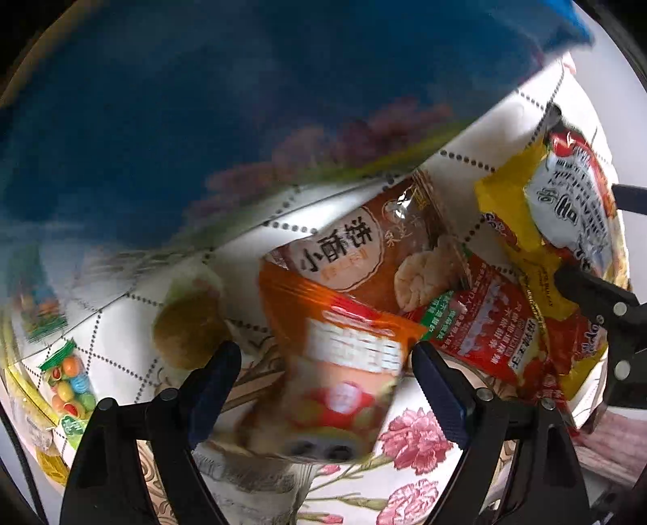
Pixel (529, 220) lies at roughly 10.8 centimetres from the camera.
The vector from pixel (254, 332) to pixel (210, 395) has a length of 5.2 centimetres.
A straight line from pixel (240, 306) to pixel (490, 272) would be 14.4 centimetres long.
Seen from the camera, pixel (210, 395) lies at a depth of 7.7 centimetres.
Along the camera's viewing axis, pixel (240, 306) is 12.5 centimetres out.
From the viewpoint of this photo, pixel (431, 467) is 12.2 centimetres away.
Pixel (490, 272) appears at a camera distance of 12.5 centimetres.
